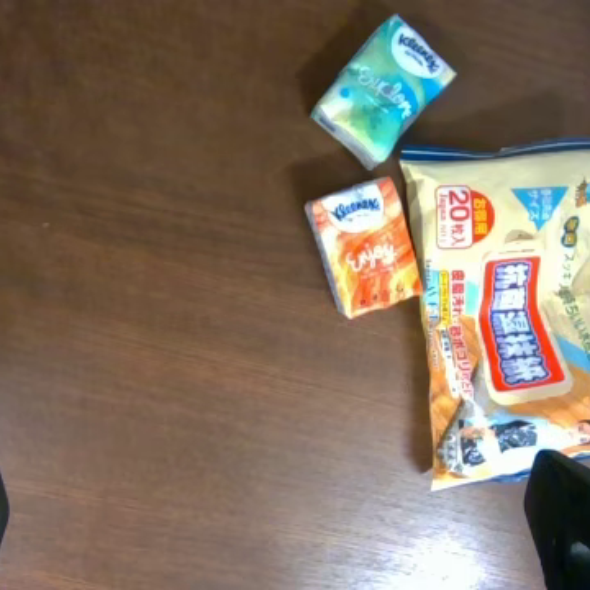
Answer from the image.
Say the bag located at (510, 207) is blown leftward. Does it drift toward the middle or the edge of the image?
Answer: the middle
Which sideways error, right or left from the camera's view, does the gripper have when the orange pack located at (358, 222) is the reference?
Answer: left
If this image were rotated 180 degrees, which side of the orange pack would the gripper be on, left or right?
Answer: right
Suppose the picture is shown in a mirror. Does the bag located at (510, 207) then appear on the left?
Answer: yes
